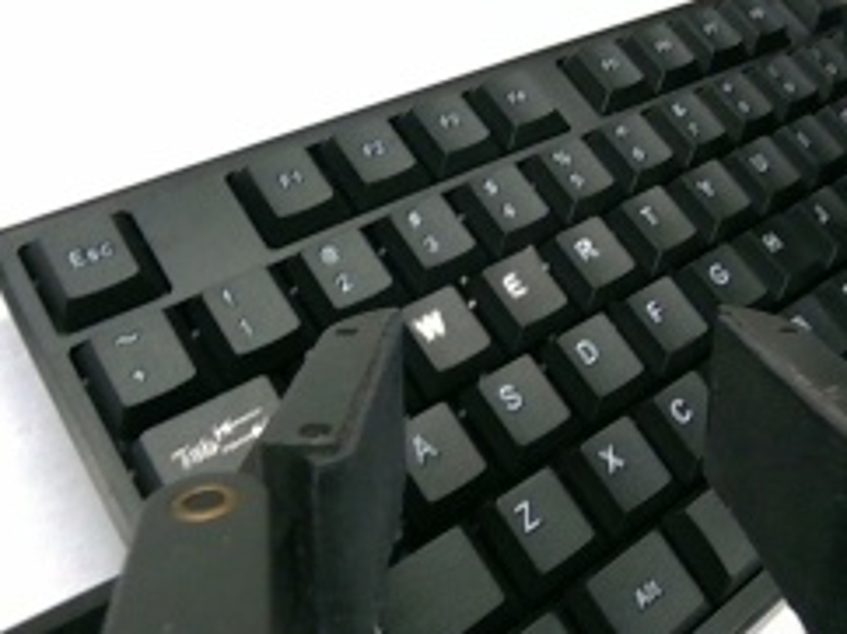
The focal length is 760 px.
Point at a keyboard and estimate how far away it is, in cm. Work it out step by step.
Pixel: (642, 180)
Opposite edges: (555, 48), (748, 630)
Size in the image = √((748 - 555)² + (630 - 48)²) = 613 px
Physical size ≈ 13.6 cm
Distance from the camera = focal length × physical size / size in the image = 760 × 13.6 / 613 = 16.9 cm
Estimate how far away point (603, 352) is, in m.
0.15
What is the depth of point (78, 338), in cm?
12.6
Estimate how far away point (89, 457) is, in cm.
11.8
